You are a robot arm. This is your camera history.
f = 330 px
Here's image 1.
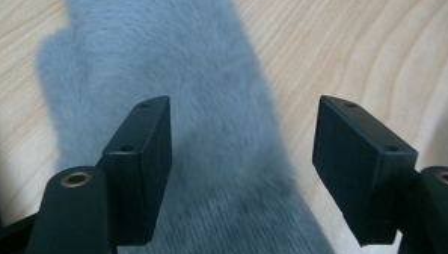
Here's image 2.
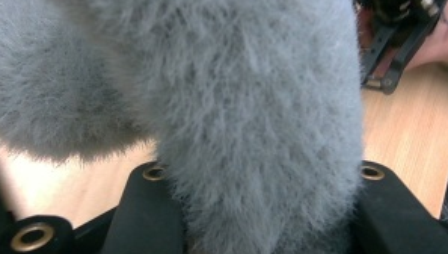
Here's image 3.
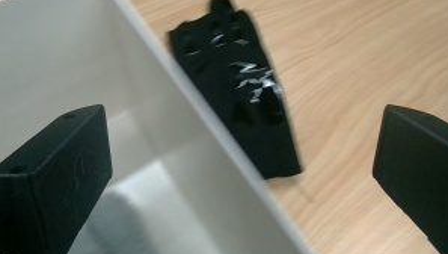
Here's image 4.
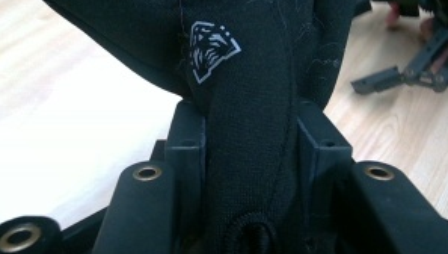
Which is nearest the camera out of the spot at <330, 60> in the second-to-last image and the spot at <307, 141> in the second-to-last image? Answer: the spot at <307, 141> in the second-to-last image
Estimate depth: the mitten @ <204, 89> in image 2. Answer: 0.062 metres
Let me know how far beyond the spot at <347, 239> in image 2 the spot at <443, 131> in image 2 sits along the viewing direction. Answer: 0.251 metres
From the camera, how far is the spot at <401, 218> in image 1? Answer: 0.078 metres
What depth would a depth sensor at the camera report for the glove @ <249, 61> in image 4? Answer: 0.091 metres
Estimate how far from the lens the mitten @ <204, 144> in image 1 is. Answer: 0.140 metres
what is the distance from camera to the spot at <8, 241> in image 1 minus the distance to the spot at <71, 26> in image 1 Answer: -0.109 metres
